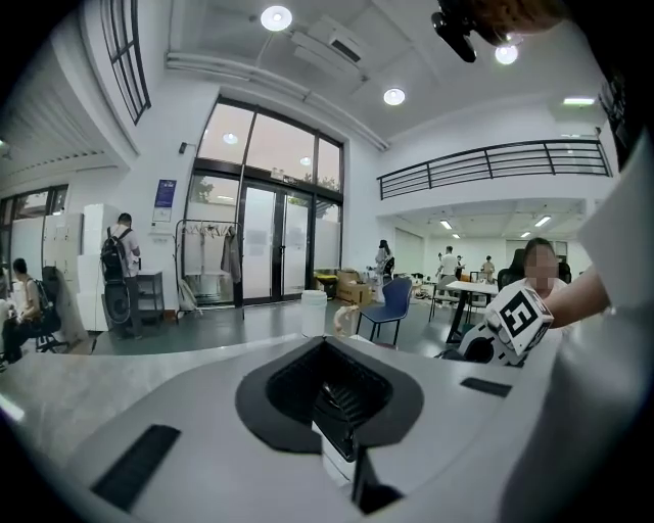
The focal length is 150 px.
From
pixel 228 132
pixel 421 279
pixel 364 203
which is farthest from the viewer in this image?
pixel 421 279

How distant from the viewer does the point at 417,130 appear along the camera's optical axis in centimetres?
318.2

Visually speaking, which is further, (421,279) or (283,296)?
(421,279)

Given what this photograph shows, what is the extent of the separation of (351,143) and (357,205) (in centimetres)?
183.4

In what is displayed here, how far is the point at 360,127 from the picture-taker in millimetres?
3351

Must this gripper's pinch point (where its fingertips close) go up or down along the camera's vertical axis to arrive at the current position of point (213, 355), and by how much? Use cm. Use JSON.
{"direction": "down", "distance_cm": 22.2}

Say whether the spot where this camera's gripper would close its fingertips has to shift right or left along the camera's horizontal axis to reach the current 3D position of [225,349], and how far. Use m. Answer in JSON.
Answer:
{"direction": "left", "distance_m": 0.311}

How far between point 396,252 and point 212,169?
554.4cm

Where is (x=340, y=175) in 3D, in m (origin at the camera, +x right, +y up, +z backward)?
(0.501, 2.378, -3.864)

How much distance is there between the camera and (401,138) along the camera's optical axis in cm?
361.7

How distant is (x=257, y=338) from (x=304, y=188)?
3.021 m

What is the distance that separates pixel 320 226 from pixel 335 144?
8.147 feet

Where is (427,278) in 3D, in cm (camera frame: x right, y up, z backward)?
(423.2, -64.2, -550.9)

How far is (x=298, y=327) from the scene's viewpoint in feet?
7.039

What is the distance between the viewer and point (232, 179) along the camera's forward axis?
2422mm

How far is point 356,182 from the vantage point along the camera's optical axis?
379.3 cm

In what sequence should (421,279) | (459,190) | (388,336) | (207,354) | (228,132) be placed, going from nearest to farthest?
(207,354) → (388,336) → (228,132) → (459,190) → (421,279)

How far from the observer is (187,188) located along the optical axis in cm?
191.1

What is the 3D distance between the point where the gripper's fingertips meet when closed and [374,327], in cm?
154.4

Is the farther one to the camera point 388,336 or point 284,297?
point 284,297

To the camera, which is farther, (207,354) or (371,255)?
(371,255)

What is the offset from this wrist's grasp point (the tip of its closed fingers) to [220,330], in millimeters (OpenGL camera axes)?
(-1362, -852, -1632)

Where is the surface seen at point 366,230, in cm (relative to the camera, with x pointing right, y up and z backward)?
(119.6, 87.6, -407.5)

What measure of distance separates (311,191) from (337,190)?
0.877 metres

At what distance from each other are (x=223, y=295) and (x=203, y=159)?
2463 millimetres

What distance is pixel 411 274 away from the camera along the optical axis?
5.794m

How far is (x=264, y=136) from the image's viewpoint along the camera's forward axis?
263.1 centimetres
